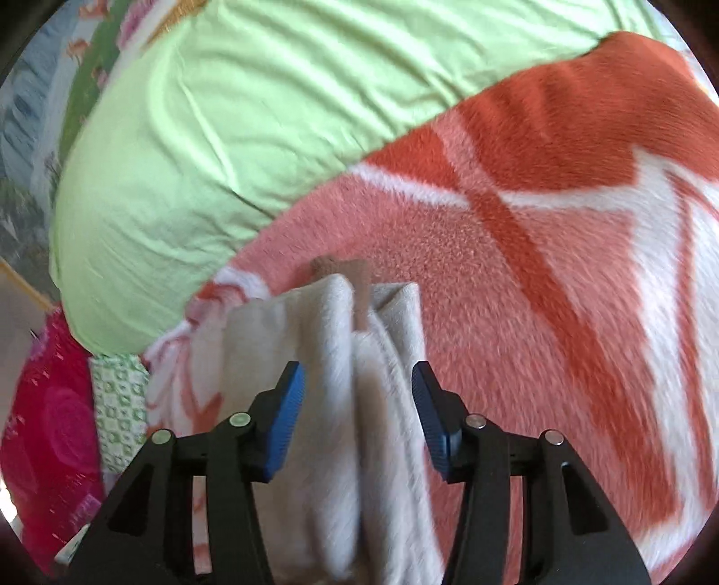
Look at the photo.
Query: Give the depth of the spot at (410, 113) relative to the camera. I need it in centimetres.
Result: 22.3
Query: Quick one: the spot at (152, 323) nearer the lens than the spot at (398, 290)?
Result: No
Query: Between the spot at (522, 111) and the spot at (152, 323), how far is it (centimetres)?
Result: 68.9
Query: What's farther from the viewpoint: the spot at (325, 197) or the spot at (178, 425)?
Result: spot at (178, 425)
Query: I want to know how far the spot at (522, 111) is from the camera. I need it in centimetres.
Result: 17.5
